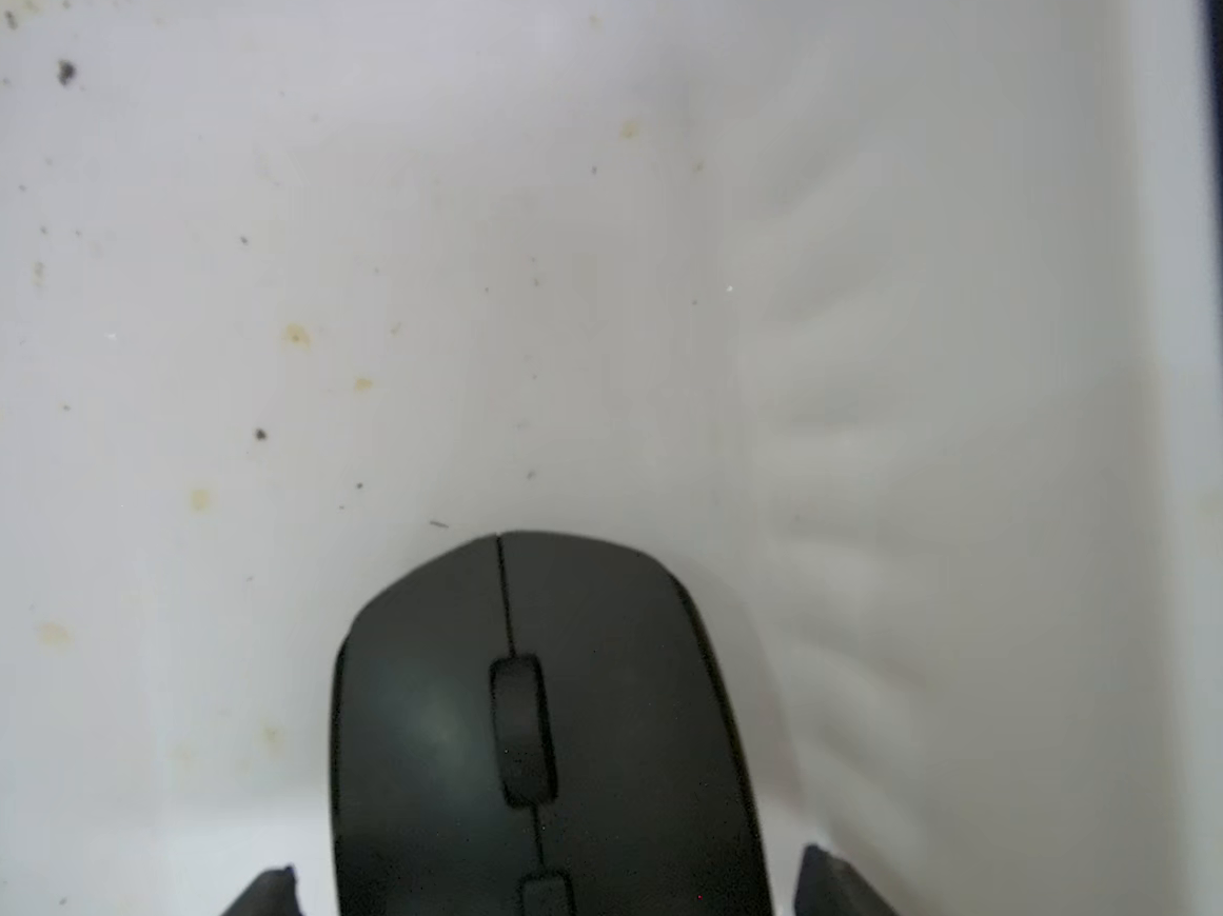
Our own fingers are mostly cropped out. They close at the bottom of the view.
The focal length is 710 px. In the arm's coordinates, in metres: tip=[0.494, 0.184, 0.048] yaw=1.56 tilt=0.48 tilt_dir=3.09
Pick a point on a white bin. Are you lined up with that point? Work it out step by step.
White bin: at (91, 321)
Spot straight below the gripper: (548, 904)
Gap right in the image ~ -0.073 m
Gap up in the image ~ 0.077 m
Image right, in the arm's axes = (cos(yaw), sin(yaw)) = (cos(1.56), sin(1.56)) = (0.011, 1.000)
Image up, in the arm's axes = (-sin(yaw), cos(yaw)) = (-1.000, 0.011)
Move = gap right * image right + gap up * image up = -0.073 * (0.011, 1.000) + 0.077 * (-1.000, 0.011) = (-0.078, -0.072) m
New position = tip + move = (0.494, 0.184) + (-0.078, -0.072) = (0.416, 0.112) m
Distance to move = sqrt((-0.078)**2 + (-0.072)**2) = 0.106 m
Lined up (within 0.02 m)? 0.106 >= 0.02, so no
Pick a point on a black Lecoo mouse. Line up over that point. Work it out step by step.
Black Lecoo mouse: at (547, 759)
Spot straight below the gripper: (548, 904)
Gap right in the image ~ -0.001 m
Gap up in the image ~ 0.019 m
Image right, in the arm's axes = (cos(yaw), sin(yaw)) = (cos(1.56), sin(1.56)) = (0.011, 1.000)
Image up, in the arm's axes = (-sin(yaw), cos(yaw)) = (-1.000, 0.011)
Move = gap right * image right + gap up * image up = -0.001 * (0.011, 1.000) + 0.019 * (-1.000, 0.011) = (-0.019, -0.001) m
New position = tip + move = (0.494, 0.184) + (-0.019, -0.001) = (0.475, 0.183) m
Distance to move = sqrt((-0.019)**2 + (-0.001)**2) = 0.019 m
Already lined up (within 0.02 m)? 0.019 < 0.02, so yes
